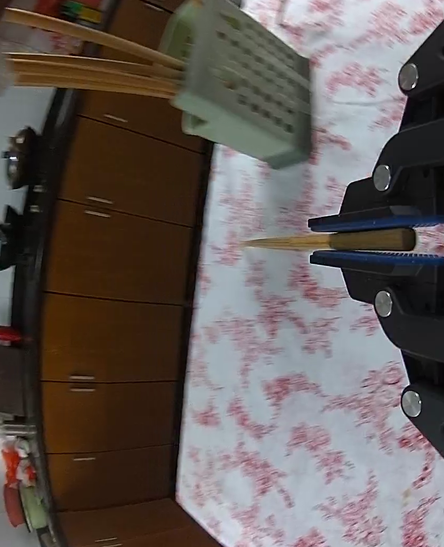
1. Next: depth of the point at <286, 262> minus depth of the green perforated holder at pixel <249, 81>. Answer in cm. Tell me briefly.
The gap is 5.8 cm.
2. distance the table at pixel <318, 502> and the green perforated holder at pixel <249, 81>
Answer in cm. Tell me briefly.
Roughly 34.9 cm.
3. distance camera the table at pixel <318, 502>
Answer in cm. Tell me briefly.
It's about 21.3 cm away.
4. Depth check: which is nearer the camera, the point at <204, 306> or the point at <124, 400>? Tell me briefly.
The point at <204, 306>, it seems.
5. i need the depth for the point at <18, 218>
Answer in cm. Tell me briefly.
Its depth is about 121.1 cm.
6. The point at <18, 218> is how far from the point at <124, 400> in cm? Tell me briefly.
It's about 92.4 cm.
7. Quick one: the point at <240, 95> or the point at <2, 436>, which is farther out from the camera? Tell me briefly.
The point at <2, 436>, I'd say.
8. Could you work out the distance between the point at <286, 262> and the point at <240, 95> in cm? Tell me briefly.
About 14.6 cm apart.
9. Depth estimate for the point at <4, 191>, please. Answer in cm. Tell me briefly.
I'd estimate 140.8 cm.
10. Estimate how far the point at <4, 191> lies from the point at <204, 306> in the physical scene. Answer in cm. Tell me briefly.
Roughly 161.2 cm.
